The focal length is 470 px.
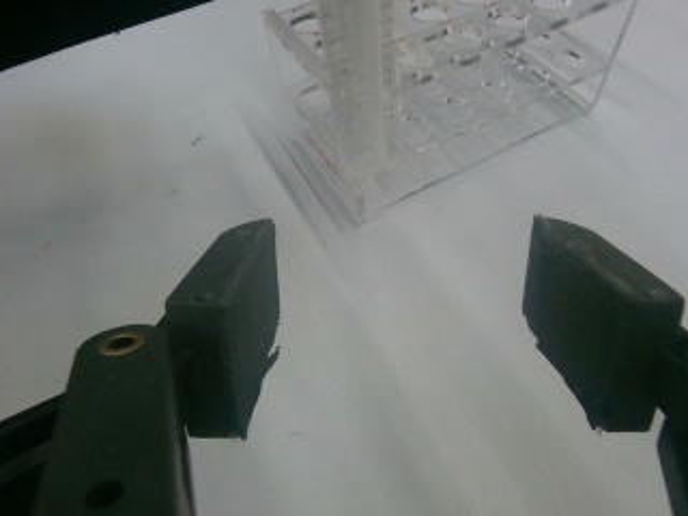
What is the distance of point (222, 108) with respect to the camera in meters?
0.29

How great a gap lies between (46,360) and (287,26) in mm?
177

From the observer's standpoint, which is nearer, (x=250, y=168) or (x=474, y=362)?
(x=474, y=362)

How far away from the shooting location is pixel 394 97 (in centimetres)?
18.5

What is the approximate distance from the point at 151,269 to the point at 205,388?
167 mm

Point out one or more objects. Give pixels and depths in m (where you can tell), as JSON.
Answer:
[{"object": "tube", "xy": [362, 87], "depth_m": 0.178}, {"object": "clear rack", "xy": [452, 87]}]

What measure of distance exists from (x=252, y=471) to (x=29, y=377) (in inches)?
4.25

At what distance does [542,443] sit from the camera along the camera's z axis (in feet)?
0.54

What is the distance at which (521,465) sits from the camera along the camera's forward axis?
0.16 meters

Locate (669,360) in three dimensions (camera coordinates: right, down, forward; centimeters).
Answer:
(5.1, 1.6, 7.0)

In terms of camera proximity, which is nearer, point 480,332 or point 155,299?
point 480,332

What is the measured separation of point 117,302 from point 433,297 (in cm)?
14.3

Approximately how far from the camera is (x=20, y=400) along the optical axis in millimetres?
197

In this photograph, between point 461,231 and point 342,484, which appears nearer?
point 342,484

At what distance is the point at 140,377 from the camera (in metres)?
0.07

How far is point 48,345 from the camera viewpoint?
21.0 centimetres

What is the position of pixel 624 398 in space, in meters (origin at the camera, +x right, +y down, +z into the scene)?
(0.047, 0.023, 0.075)

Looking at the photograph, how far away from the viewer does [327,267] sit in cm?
21.7
